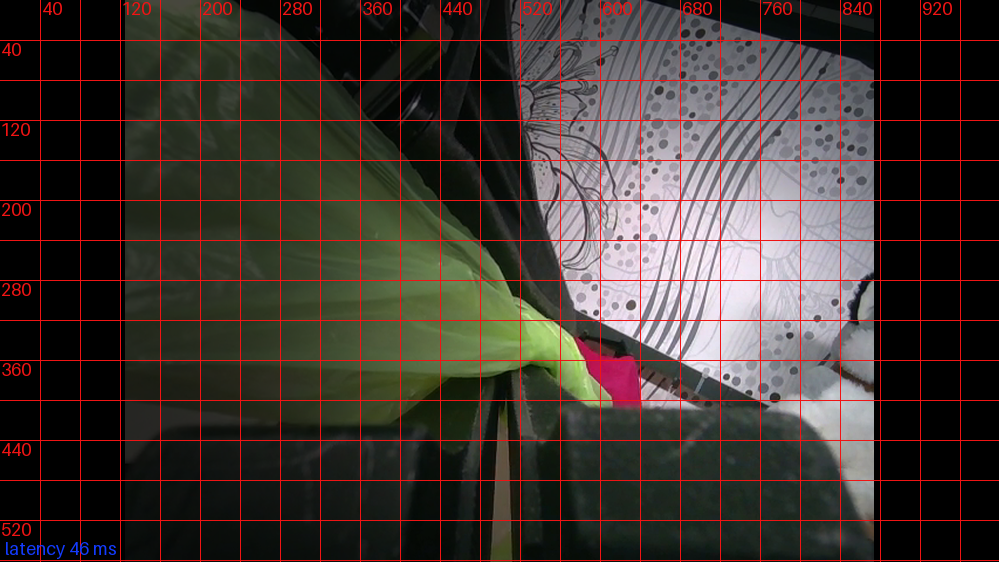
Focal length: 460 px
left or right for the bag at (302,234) left
